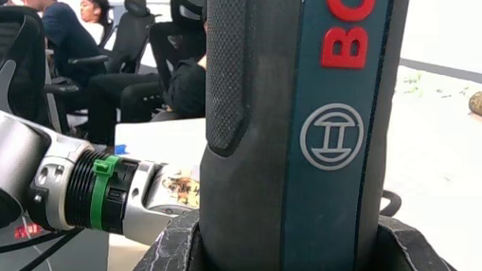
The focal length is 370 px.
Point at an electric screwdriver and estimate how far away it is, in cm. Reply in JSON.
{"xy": [306, 28], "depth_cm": 5.8}
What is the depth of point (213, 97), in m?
0.07
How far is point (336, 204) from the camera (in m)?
0.07
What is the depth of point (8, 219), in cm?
24.0
